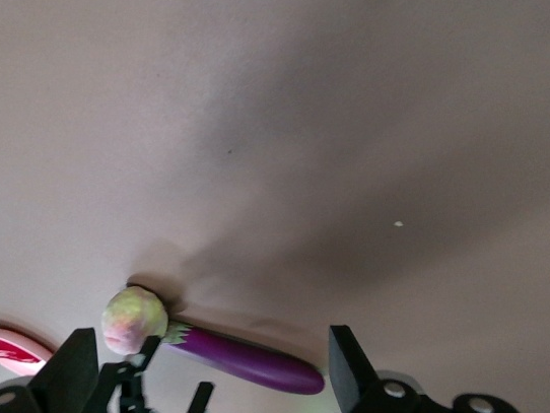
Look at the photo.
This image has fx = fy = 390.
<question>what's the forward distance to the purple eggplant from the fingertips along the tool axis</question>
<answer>around 279 mm</answer>
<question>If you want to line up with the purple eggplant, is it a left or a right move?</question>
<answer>right</answer>
